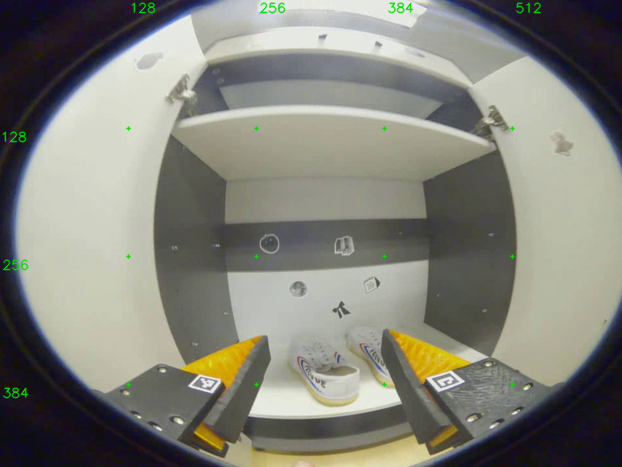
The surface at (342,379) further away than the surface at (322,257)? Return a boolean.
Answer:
False
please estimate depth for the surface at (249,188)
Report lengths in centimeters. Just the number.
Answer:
36.3
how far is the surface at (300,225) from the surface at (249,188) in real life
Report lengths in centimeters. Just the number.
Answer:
12.4
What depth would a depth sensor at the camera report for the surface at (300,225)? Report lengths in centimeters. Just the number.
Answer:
36.9
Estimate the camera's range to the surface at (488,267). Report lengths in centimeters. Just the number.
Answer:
24.1
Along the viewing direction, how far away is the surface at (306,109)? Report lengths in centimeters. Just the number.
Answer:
16.5
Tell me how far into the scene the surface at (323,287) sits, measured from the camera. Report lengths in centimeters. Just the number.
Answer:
36.4
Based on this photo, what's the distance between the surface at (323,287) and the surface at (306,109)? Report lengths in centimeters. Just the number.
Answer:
31.6
